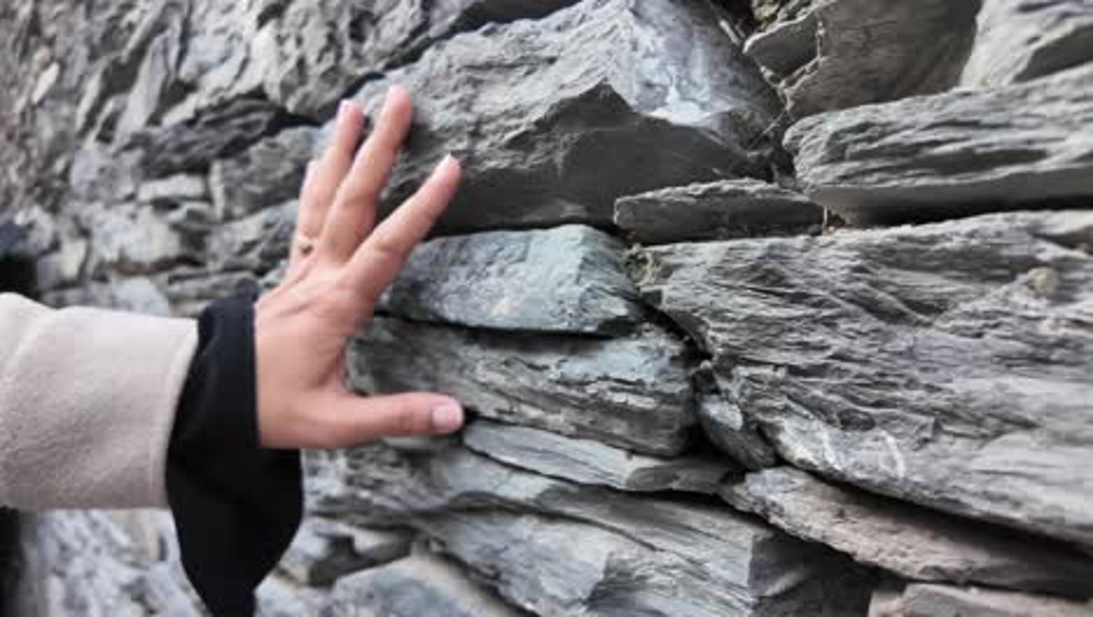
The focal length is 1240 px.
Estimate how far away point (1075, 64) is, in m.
0.45
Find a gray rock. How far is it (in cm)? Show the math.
Location: (519, 384)
Endpoints: (351, 349), (692, 403)
Span in pixels = sqrt((692 - 351)^2 + (403 - 349)^2) = 345 px
True span ≈ 17.0 cm
Depth = focal length * true span / span in pixels = 1240 * 17.0 / 345 = 61.1 cm
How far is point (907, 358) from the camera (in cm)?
48.8
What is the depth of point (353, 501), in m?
0.80
